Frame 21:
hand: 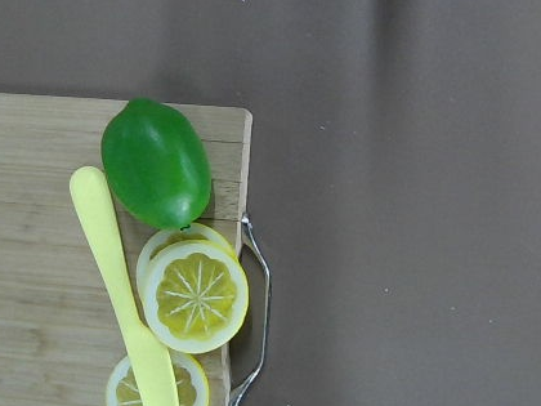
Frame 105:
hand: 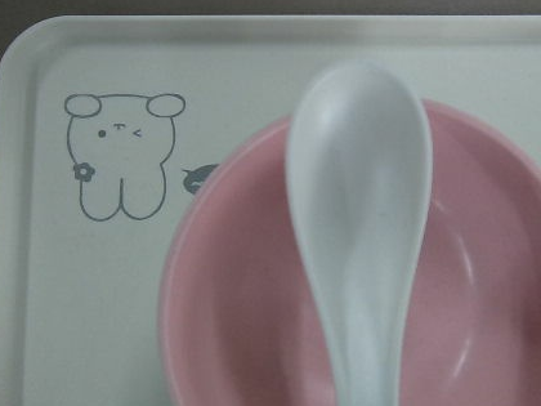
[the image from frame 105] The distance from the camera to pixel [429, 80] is 28.9 cm.
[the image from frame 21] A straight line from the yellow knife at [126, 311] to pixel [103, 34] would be 16.8 cm long.
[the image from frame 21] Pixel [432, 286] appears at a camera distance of 33.9 cm.
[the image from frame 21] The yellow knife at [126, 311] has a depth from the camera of 34.1 cm.
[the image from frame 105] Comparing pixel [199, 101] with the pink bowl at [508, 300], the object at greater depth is pixel [199, 101].
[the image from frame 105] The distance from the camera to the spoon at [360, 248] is 16.7 cm.
